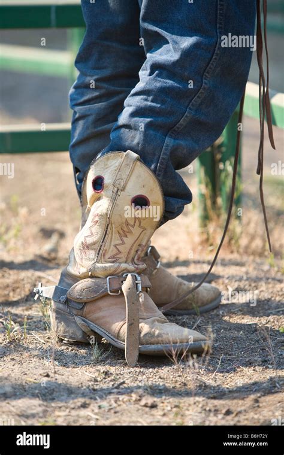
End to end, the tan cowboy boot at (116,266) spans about 0.37 m.
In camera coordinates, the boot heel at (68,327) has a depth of 1.67 m.
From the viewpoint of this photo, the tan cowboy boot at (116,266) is 1.65 m away.
